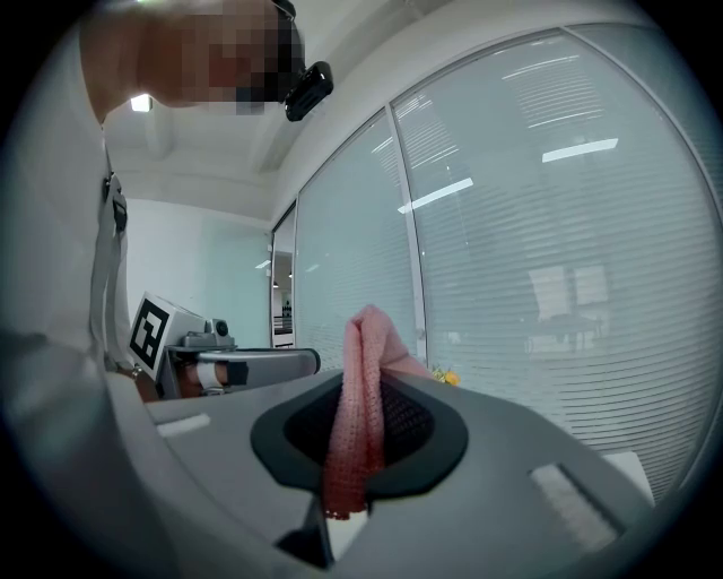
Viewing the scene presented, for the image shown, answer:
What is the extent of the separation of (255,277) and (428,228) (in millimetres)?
2318

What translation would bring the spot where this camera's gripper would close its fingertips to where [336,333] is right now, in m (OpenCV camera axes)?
(-0.153, 0.205, 0.817)

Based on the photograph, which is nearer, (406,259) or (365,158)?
(406,259)

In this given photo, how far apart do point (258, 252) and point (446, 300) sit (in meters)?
2.496

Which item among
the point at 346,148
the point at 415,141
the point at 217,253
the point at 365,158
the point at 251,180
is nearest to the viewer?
the point at 415,141

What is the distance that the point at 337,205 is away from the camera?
1.000 m

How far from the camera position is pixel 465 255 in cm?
45.7

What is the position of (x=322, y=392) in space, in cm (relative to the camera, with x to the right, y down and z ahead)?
(-2.0, 5.0, 7.2)

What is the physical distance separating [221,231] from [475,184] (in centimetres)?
274.3

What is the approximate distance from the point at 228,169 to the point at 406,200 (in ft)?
10.080

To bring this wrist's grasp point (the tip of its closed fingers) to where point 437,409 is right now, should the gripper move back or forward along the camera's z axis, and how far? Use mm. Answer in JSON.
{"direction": "back", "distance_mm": 49}

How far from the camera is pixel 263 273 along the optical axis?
7.198ft

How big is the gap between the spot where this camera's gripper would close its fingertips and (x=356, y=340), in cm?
1.8

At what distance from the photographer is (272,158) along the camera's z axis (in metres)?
2.165

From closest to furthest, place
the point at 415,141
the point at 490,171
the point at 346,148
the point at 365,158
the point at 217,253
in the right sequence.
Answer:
the point at 490,171 → the point at 415,141 → the point at 365,158 → the point at 346,148 → the point at 217,253

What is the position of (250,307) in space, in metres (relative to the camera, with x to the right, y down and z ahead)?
(-1.513, 0.270, 2.004)

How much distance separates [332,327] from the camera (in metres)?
0.951

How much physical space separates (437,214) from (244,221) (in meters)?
2.635

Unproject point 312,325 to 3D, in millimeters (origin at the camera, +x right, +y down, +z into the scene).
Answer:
(-361, 265, 1133)

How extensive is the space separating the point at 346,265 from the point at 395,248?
1.044 feet

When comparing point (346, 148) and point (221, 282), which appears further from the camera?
point (221, 282)

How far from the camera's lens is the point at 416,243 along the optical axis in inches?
22.69

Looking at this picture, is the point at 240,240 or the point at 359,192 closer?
the point at 359,192

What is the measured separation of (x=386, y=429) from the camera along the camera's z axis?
0.083 m

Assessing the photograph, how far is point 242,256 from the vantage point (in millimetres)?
2031

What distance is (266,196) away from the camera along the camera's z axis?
2.339m

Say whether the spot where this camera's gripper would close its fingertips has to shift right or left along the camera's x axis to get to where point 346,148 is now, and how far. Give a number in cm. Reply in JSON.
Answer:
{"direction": "left", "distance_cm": 12.4}
